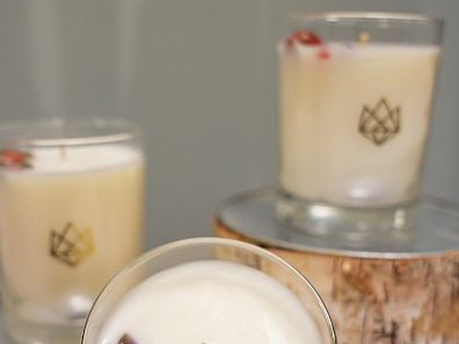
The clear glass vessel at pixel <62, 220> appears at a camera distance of 14.7 inches.
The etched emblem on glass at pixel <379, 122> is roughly 0.7 inches across.
